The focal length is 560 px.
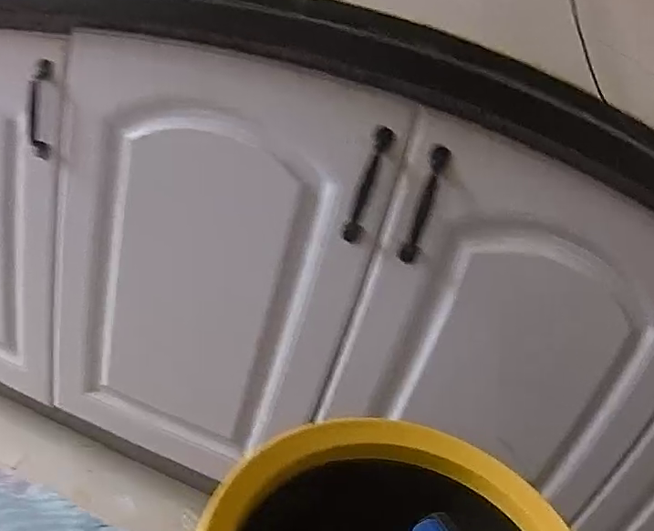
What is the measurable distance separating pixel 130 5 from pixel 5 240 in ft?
1.272

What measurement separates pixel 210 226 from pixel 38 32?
12.51 inches

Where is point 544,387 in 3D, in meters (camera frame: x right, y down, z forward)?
(0.256, 0.125, 0.607)

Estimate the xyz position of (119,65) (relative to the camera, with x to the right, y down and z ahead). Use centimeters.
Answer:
(-21.4, -23.2, 57.2)

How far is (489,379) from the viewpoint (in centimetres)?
62.0

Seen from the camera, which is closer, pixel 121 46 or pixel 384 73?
pixel 384 73

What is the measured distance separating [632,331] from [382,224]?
0.303m

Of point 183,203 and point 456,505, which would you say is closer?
point 456,505

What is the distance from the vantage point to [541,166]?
524mm

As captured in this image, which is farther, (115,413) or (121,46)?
(115,413)

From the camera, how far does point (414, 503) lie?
1.251ft

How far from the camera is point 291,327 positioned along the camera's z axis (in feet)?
2.149

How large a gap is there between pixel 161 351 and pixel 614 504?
2.135 feet

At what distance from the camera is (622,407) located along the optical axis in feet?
1.931

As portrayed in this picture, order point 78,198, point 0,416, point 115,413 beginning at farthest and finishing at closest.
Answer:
point 0,416, point 115,413, point 78,198

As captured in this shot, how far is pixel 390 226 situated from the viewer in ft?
1.914

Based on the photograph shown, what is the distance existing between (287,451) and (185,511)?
2.028 feet

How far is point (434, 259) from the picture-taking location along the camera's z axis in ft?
1.919

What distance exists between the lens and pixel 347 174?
22.58 inches

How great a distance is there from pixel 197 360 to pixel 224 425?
0.108 metres

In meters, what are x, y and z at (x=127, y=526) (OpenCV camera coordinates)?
(-0.307, 0.414, 0.780)

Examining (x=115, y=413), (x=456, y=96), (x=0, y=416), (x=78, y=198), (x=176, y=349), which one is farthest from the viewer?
(x=0, y=416)

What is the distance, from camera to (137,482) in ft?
2.796
